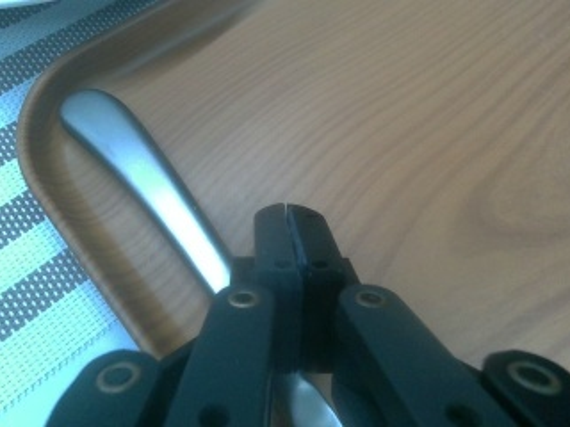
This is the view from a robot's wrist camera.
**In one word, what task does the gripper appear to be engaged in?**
Grasping

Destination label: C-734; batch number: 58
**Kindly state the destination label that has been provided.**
The destination label is C-734.

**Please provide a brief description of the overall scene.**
A black two-fingered gripper is positioned over a wood-grain tray with a rounded corner. A shiny metal utensil lies on the tray, partly hidden behind the gripper. A woven, striped textile is visible beyond the edge of the tray.

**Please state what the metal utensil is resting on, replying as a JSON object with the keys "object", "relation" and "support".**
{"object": "metal utensil", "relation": "on", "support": "wooden tray"}

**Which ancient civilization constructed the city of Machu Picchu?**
The Inca civilization

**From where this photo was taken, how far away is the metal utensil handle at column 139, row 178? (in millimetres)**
That's 111 mm.

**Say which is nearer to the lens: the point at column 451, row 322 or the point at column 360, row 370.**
Looks like the point at column 360, row 370.

